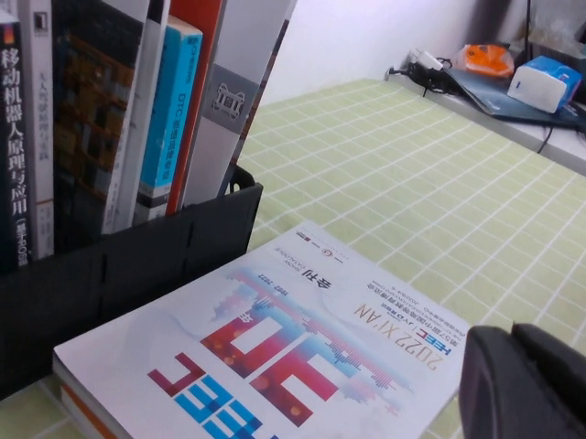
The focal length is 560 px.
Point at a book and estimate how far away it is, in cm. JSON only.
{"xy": [181, 48], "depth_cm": 35.1}
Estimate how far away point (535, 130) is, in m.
1.163
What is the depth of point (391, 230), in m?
0.697
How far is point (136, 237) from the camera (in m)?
0.406
